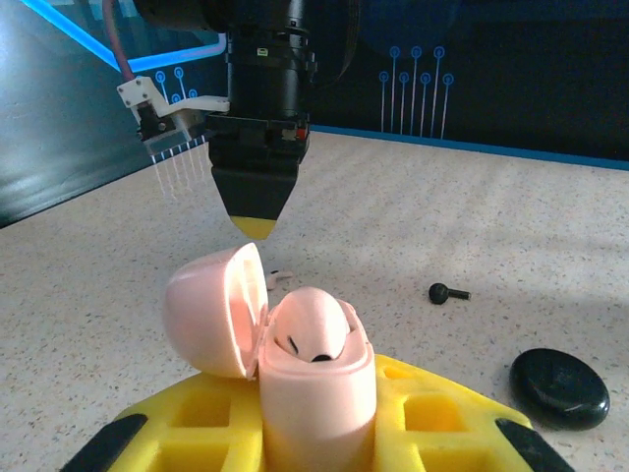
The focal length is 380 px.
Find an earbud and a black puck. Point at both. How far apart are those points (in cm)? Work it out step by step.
Earbud: at (311, 322), depth: about 6.4 cm
Black puck: at (557, 388), depth: about 20.9 cm
Gap across the image: about 15.2 cm
Depth gap = 20.9 - 6.4 = 14.5 cm
Distance = sqrt(gap across the image^2 + depth gap^2) = sqrt(15.2^2 + 14.5^2) = 21.0 cm
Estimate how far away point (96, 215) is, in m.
0.48
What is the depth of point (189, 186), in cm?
53.7
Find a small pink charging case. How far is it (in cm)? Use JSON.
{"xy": [317, 405], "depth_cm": 5.7}
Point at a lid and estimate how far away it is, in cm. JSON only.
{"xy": [217, 299], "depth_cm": 6.0}
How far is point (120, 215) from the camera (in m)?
0.47
